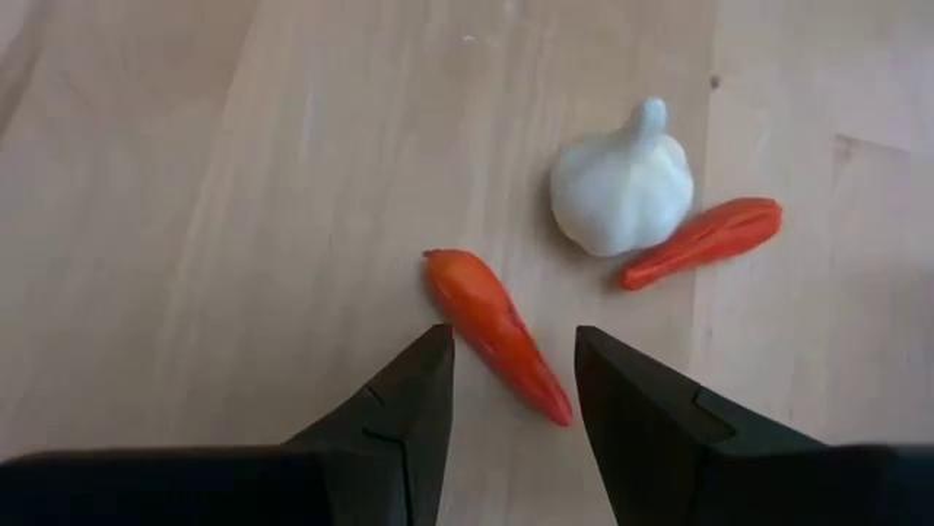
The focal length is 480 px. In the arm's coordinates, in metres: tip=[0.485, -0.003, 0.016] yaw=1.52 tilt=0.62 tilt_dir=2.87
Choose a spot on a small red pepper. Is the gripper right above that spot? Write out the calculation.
Small red pepper: at (496, 335)
Spot straight below the gripper: (506, 348)
Error right in the image ≈ -0.002 m
Error up in the image ≈ 0.003 m
Image right, in the arm's axes = (cos(yaw), sin(yaw)) = (cos(1.52), sin(1.52)) = (0.051, 0.999)
Image up, in the arm's axes = (-sin(yaw), cos(yaw)) = (-0.999, 0.051)
Move = error right · image right + error up · image up = -0.002 · (0.051, 0.999) + 0.003 · (-0.999, 0.051) = (-0.003, -0.002) m
New position = tip + move = (0.485, -0.003) + (-0.003, -0.002) = (0.482, -0.005) m
Distance to move = √((-0.003)² + (-0.002)²) = 0.004 m
Lined up (within 0.02 m)? 0.004 < 0.02, so yes
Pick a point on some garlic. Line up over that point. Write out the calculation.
Garlic: at (623, 192)
Spot straight below the gripper: (506, 348)
Error right in the image ≈ 0.025 m
Error up in the image ≈ 0.035 m
Image right, in the arm's axes = (cos(yaw), sin(yaw)) = (cos(1.52), sin(1.52)) = (0.051, 0.999)
Image up, in the arm's axes = (-sin(yaw), cos(yaw)) = (-0.999, 0.051)
Move = error right · image right + error up · image up = 0.025 · (0.051, 0.999) + 0.035 · (-0.999, 0.051) = (-0.034, 0.027) m
New position = tip + move = (0.485, -0.003) + (-0.034, 0.027) = (0.451, 0.024) m
Distance to move = √((-0.034)² + 0.027²) = 0.043 m
Lined up already (within 0.02 m)? 0.043 ≥ 0.02, so no
